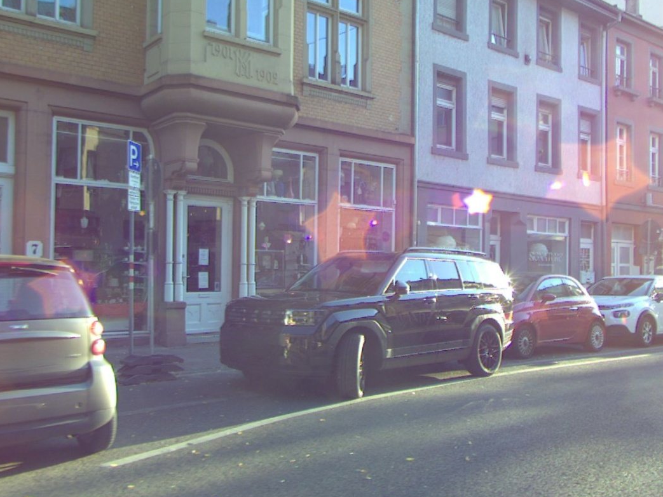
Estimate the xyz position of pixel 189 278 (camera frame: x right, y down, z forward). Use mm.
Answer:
(-3305, 656, 14202)

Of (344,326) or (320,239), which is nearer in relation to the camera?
(344,326)

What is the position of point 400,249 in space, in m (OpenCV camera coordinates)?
(1.65, 0.03, 15.82)

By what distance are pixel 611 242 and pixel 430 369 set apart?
1651cm

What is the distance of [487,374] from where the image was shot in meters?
9.11

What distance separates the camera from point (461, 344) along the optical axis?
9.06 m

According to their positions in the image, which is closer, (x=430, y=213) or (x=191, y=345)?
(x=191, y=345)

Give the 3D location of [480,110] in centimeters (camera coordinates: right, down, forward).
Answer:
(401, -364, 1798)

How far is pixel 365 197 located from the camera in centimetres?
1658

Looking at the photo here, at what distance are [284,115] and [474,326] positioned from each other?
5.14 m

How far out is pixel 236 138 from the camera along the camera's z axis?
12121 millimetres

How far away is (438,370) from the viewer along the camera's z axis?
936 centimetres

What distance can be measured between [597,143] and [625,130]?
2144mm

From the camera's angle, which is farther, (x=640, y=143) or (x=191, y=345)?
(x=640, y=143)

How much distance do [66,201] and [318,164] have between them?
10540 millimetres

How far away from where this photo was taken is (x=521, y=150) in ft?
63.6

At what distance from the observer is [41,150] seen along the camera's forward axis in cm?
987

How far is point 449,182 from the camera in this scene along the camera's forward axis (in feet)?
55.8

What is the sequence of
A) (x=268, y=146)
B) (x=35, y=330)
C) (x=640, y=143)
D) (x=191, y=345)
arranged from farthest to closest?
(x=640, y=143), (x=268, y=146), (x=191, y=345), (x=35, y=330)

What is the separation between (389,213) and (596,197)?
31.7 feet

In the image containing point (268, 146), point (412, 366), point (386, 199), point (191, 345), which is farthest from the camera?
point (386, 199)

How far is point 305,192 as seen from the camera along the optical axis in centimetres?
1423

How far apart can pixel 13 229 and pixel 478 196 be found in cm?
1249
